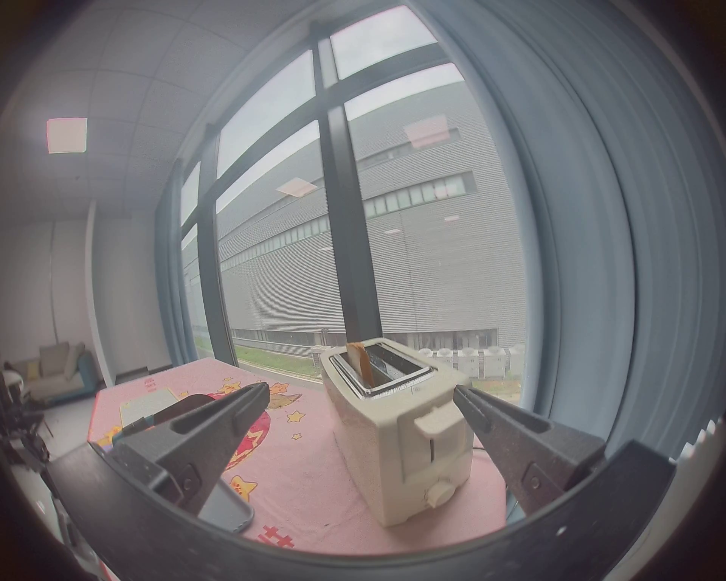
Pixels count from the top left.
[request] The point at (535,373) — depth? Give it in cm.
[reply] 35.0 cm
[request] For the point at (414,432) and the point at (380,277), which is farther from the camera?
[reply] the point at (380,277)
[request] What depth does the camera see the point at (236,182) at? Give it in cm.
[reply] 125.0 cm
[request] how far between the point at (414,432) and the point at (236,182)
Give it in cm.
[reply] 179.5 cm
[request] What's the as-the-crow-flies distance from the point at (535,373) to the point at (445,246)? Give it in cm.
[reply] 45.6 cm
[request] Need to know the nearer one: the point at (445,246) or the point at (342,367).
[reply] the point at (342,367)
[request] Give me the range from the camera to the point at (213,392). Give it in cm.
[reply] 46.1 cm
[request] If you stretched a string from the point at (380,277) straight to the point at (342,367), how long would it be? Give it in cm.
[reply] 52.5 cm
